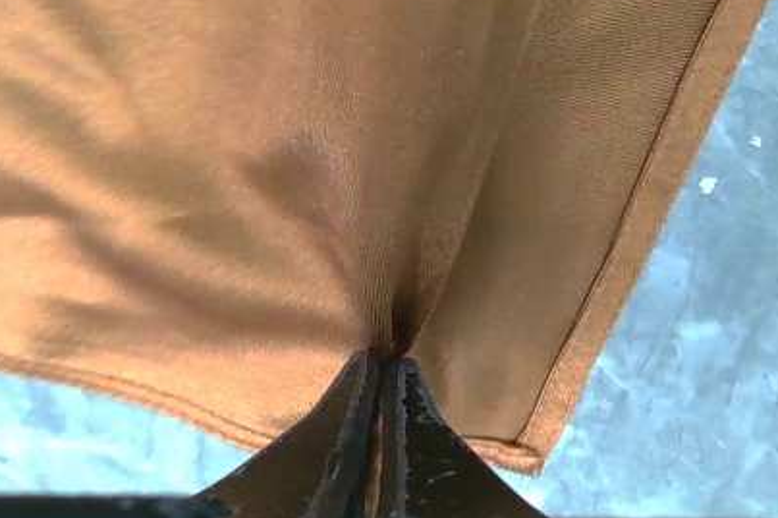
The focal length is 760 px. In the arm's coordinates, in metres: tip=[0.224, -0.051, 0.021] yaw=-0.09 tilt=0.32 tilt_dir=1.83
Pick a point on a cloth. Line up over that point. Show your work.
Cloth: at (195, 105)
Where the gripper would land: (396, 338)
Gap right in the image: about -0.038 m
Gap up in the image: about 0.047 m
Image right, in the arm's axes = (cos(yaw), sin(yaw)) = (cos(-0.09), sin(-0.09)) = (0.996, -0.090)
Image up, in the arm's axes = (-sin(yaw), cos(yaw)) = (0.090, 0.996)
Move = gap right * image right + gap up * image up = -0.038 * (0.996, -0.090) + 0.047 * (0.090, 0.996) = (-0.034, 0.050) m
Target = tip + move = (0.224, -0.051) + (-0.034, 0.050) = (0.190, -0.001) m
Distance to move = sqrt((-0.034)^2 + 0.050^2) = 0.060 m
Lined up before the move (within 0.02 m)? 0.060 >= 0.02, so no
